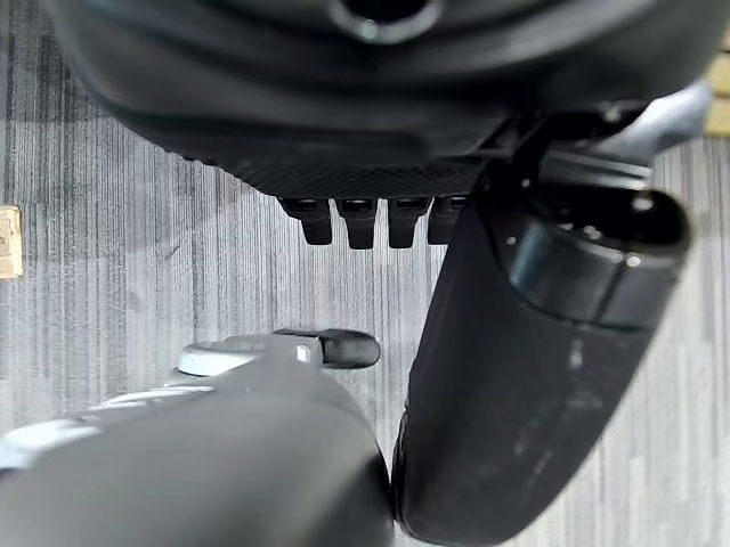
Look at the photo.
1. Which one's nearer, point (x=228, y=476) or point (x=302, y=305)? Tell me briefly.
Pretty sure it's point (x=228, y=476).
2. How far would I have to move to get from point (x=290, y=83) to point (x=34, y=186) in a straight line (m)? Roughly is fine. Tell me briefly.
About 0.78 m apart.
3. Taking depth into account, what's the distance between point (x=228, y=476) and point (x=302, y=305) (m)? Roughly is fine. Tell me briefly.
roughly 0.57 m
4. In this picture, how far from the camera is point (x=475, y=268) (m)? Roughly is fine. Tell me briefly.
Roughly 0.06 m.
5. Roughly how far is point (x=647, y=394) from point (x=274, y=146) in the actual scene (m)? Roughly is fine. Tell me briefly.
Best guess: 0.87 m.
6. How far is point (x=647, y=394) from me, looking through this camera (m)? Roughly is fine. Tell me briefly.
I'd say 0.69 m.
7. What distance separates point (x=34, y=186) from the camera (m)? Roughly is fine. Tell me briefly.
Somewhere near 0.57 m.
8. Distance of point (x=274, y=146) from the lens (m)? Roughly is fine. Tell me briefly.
Point (x=274, y=146) sits about 0.06 m away.
